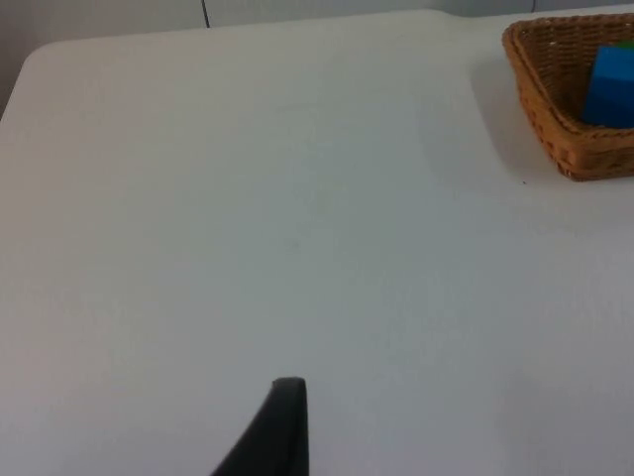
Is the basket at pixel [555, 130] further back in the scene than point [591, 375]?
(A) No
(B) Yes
(B)
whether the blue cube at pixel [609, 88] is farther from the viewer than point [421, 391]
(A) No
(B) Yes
(B)
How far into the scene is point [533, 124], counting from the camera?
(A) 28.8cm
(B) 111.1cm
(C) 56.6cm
(C)
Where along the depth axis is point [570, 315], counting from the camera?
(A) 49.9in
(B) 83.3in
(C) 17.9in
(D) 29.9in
(C)
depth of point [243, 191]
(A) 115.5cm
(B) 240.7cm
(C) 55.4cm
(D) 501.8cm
(C)
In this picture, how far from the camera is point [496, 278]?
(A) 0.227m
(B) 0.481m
(B)
